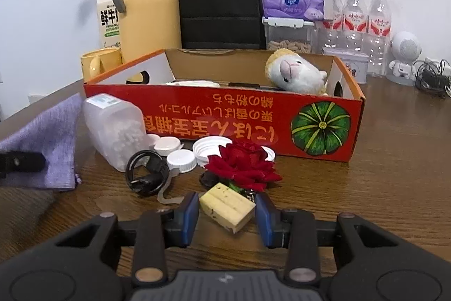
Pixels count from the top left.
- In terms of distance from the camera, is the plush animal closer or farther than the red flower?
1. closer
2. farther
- 2
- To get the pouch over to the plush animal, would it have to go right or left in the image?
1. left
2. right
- 2
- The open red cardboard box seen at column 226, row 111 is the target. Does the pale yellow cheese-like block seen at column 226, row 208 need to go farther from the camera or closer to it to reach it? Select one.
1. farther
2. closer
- 1
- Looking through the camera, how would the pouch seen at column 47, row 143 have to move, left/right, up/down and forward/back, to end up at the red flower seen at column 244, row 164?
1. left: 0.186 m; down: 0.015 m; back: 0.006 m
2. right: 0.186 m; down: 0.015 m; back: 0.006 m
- 2
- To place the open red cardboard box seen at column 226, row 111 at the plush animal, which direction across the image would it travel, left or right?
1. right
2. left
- 1
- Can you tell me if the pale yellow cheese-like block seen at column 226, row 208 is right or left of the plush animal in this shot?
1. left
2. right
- 1
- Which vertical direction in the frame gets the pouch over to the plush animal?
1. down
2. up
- 2
